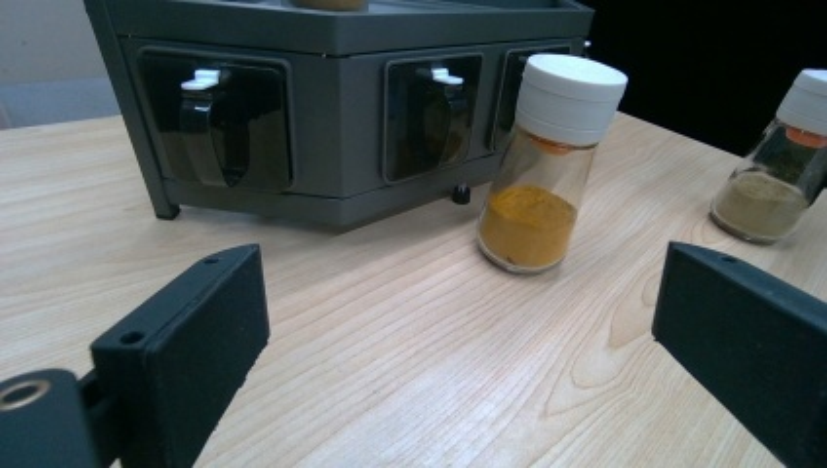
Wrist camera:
[request] Would you mind estimating how wide the white cap at (572, 88) is? Give it in cm.
[reply] 5.2cm
